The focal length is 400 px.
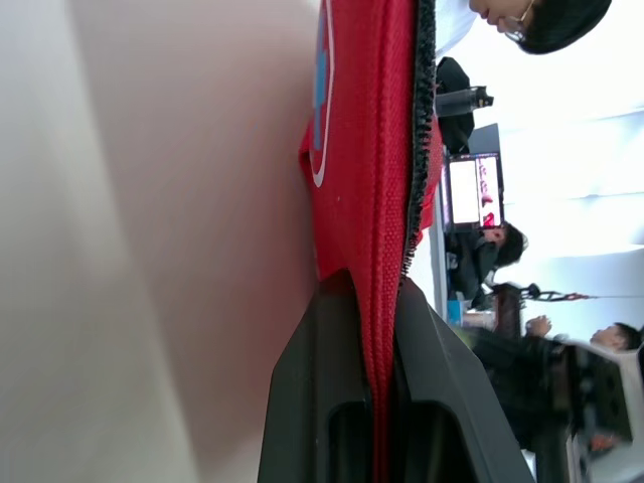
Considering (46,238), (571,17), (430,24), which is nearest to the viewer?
(430,24)

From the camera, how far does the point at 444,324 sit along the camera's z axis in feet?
0.22

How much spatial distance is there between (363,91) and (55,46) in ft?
0.23

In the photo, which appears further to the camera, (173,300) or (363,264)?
(173,300)

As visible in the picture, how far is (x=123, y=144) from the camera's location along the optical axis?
0.318 feet

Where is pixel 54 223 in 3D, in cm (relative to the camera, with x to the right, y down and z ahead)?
(-5.6, -0.4, 8.2)

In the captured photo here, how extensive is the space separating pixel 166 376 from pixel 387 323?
6.9 centimetres

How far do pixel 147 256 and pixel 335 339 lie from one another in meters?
0.06

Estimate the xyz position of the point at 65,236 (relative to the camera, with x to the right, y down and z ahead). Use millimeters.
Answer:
(-55, -1, 84)

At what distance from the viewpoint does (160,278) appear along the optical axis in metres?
0.10

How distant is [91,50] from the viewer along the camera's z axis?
91mm

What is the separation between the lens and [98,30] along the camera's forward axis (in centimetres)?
9.3

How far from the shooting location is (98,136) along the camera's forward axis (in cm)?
9.1

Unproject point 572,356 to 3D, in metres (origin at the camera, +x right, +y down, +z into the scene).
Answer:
(0.126, 0.057, 0.198)

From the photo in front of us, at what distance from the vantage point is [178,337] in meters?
0.11

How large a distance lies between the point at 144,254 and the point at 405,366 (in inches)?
2.85

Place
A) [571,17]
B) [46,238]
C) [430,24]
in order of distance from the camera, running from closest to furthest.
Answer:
[430,24]
[46,238]
[571,17]

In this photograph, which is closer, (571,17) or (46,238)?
(46,238)

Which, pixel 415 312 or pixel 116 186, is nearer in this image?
pixel 415 312

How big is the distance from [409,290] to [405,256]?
0.034ft

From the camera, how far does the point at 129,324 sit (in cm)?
9.5

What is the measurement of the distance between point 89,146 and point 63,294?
1.32 inches

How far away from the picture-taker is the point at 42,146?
0.08m
